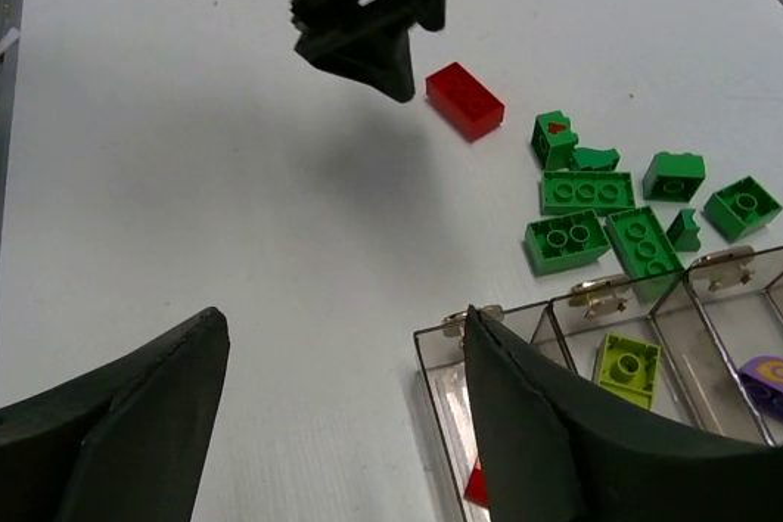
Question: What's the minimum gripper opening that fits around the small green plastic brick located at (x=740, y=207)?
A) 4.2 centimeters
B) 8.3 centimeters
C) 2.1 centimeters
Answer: A) 4.2 centimeters

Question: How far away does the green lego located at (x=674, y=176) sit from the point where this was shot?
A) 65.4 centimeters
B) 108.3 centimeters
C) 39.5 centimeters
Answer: C) 39.5 centimeters

